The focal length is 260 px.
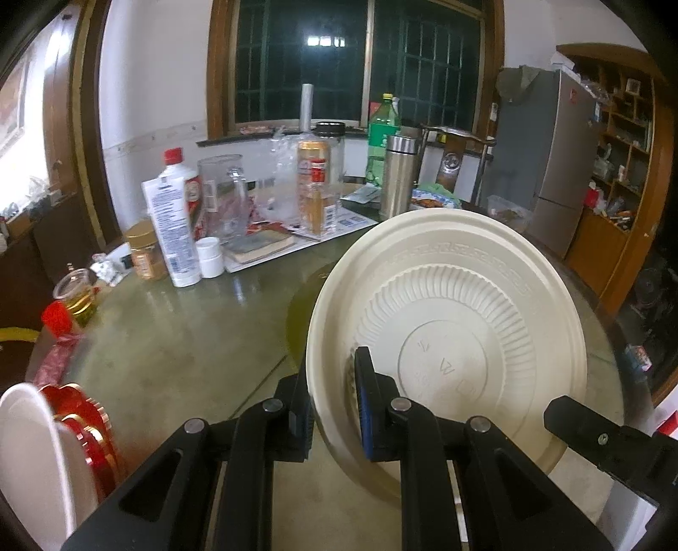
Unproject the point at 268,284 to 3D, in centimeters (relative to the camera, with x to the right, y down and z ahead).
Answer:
(-9.7, -0.3, 36.9)

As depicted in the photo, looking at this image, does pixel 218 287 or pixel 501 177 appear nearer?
pixel 218 287

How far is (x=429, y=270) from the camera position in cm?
13.7

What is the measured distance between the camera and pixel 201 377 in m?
0.246

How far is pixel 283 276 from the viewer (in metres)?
0.381

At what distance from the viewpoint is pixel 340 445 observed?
0.074 m

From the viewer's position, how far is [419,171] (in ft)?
4.468

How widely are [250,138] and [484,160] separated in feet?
4.205

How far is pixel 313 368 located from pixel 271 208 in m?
0.431

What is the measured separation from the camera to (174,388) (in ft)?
0.752

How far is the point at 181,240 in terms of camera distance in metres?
0.294

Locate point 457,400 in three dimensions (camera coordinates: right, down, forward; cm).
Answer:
(6.7, 6.3, 12.3)

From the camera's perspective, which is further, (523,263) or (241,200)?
(241,200)

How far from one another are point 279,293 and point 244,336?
8.3 centimetres

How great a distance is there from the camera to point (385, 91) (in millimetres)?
1287

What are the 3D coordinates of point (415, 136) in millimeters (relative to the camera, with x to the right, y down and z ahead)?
(511, -963, 1423)

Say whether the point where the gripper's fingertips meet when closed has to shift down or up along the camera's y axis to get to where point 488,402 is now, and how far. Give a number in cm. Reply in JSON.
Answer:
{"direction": "down", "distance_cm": 3.2}

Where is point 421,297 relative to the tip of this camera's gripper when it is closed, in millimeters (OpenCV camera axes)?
(47, -29, 8)

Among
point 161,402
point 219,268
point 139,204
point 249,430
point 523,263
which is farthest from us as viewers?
point 139,204

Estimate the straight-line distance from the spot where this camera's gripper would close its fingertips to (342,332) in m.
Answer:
0.025

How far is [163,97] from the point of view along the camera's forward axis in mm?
973

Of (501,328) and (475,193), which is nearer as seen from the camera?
(501,328)

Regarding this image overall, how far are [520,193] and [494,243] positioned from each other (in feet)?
5.156

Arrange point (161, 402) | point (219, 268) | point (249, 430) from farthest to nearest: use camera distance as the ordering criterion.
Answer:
1. point (219, 268)
2. point (161, 402)
3. point (249, 430)

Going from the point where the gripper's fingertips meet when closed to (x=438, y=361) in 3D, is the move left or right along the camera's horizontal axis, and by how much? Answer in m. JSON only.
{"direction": "right", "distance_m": 0.056}

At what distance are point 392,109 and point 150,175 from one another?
1473mm

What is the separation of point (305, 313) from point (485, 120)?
1.880 m
